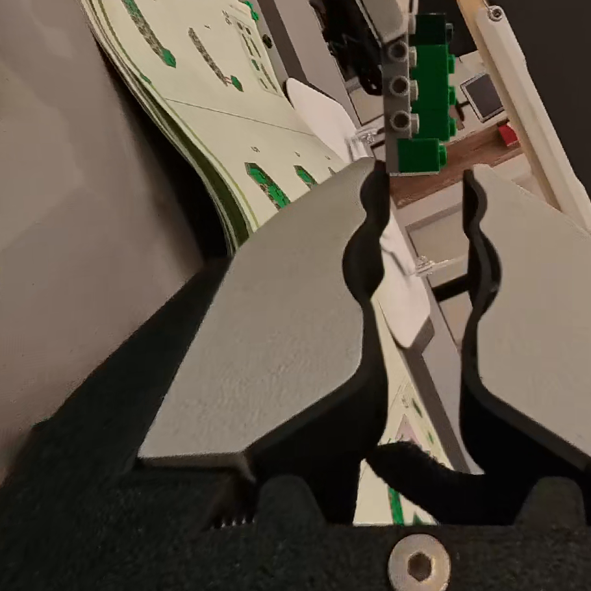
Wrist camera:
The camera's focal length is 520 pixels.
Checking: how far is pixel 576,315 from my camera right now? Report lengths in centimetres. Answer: 8 centimetres
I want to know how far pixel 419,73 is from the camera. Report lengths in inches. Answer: 5 inches
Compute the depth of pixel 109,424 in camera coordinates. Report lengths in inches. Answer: 3 inches
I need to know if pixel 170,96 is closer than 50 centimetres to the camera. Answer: Yes
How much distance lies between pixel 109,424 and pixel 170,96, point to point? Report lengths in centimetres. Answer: 18 centimetres
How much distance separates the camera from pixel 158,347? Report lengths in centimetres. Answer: 9 centimetres
